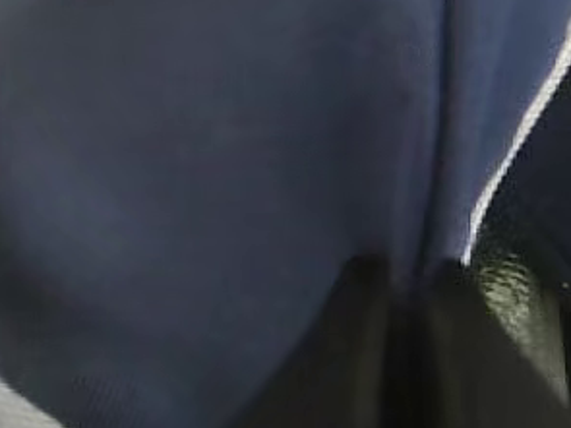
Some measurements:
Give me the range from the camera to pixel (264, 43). 11.9 cm, roughly.
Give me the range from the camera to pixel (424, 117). 10.7 cm, roughly.
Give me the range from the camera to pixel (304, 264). 12.2 cm, roughly.
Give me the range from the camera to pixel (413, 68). 10.7 cm, roughly.
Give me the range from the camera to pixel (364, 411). 8.3 cm, roughly.
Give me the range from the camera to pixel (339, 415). 8.2 cm, roughly.
